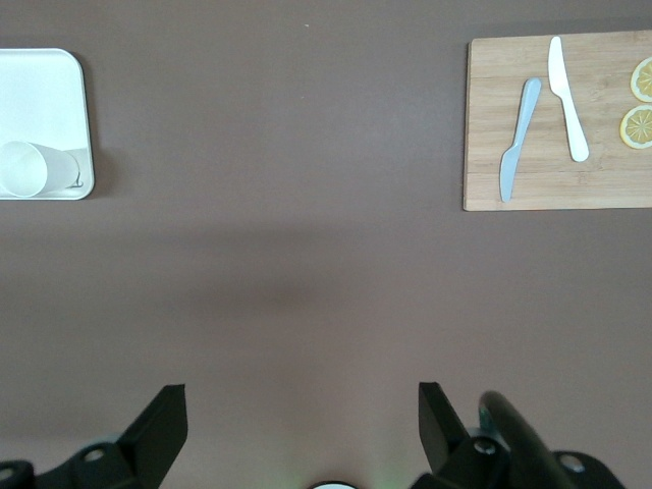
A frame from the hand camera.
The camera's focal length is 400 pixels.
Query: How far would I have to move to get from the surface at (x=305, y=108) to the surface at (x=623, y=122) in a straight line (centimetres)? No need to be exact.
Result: 46cm.
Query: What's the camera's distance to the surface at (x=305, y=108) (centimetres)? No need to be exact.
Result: 58cm.
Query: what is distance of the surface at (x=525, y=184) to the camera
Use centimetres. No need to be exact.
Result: 57cm.
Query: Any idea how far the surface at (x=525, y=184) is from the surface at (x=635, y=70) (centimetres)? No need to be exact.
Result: 21cm.
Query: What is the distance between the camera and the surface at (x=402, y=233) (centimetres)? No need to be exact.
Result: 61cm.
